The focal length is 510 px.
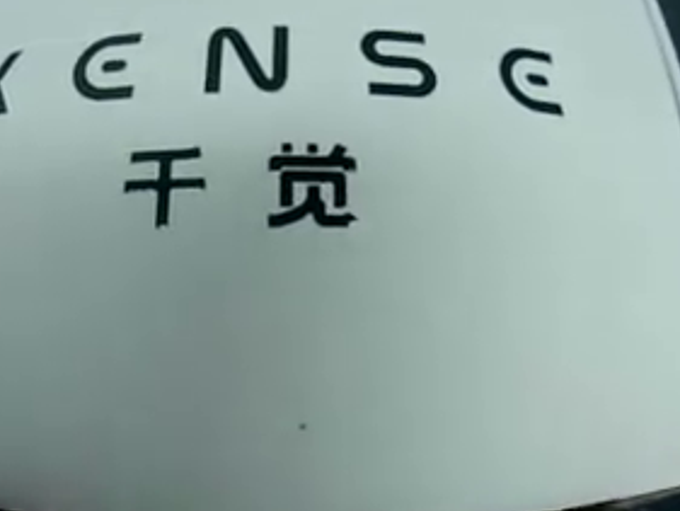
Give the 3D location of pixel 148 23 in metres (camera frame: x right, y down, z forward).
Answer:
(-0.040, -0.051, 0.097)

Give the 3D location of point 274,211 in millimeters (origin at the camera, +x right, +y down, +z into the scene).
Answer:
(-11, -8, 90)

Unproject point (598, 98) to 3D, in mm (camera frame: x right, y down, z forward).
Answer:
(60, -38, 104)

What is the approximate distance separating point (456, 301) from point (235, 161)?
0.155ft

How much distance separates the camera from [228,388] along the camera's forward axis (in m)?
0.082

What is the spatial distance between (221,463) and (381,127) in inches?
2.67

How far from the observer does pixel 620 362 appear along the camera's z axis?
9.0cm

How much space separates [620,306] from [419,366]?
4.5 cm

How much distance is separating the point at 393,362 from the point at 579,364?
0.038 metres

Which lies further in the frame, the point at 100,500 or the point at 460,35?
the point at 460,35

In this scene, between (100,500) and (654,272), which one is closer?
(100,500)

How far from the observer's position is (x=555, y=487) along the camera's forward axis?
0.083 m

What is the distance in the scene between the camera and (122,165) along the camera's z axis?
89mm

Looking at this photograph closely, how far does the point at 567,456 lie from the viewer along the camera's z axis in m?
0.085

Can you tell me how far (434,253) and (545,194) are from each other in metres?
0.027

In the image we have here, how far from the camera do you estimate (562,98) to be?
102mm

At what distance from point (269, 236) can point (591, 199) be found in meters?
0.066

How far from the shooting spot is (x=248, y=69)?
0.314ft

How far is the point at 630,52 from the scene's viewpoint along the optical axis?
0.110 metres

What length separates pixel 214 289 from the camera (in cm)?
8.6
